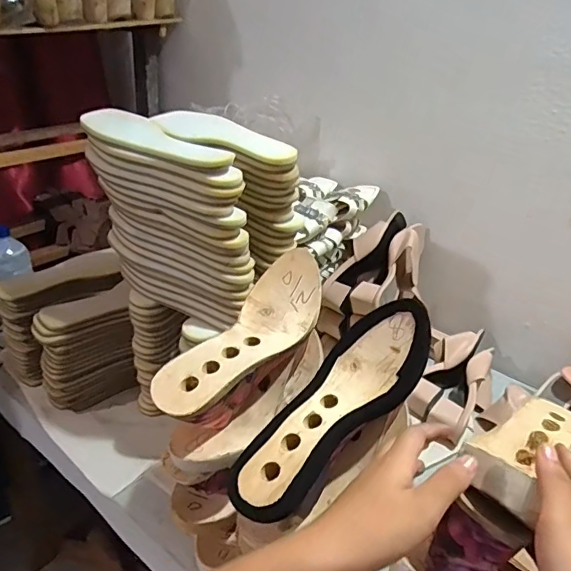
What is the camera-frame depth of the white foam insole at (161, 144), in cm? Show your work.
Edge pixels: (81, 115), (230, 165)
Physical size parallel to the image plane ≈ 20.2 cm
Size in the image = √((230 - 81)² + (165 - 115)²) = 157 px
Focal length ≈ 480 px
Distance = focal length × physical size / size in the image = 480 × 20.2 / 157 = 61.8 cm
